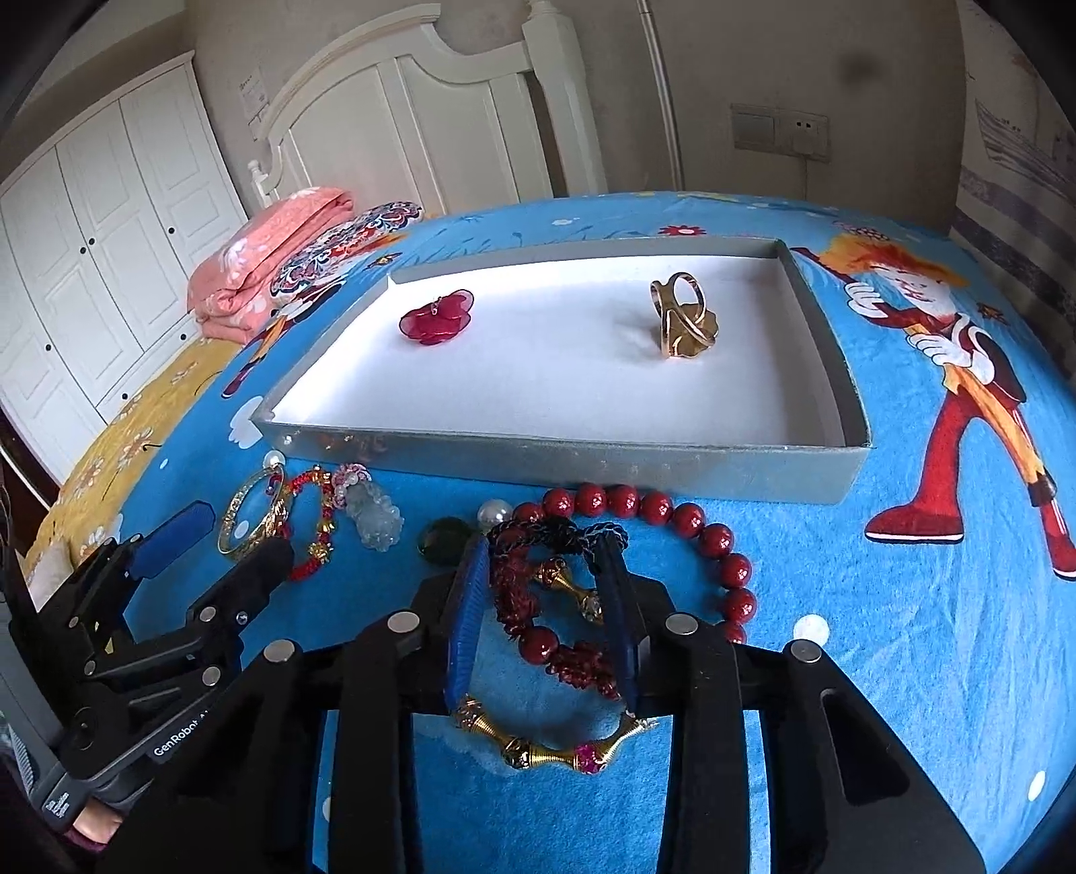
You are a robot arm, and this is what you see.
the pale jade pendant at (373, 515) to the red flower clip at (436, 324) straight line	13.3 centimetres
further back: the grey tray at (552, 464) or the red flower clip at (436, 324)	the red flower clip
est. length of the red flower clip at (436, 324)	4.7 centimetres
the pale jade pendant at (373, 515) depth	15.9 centimetres
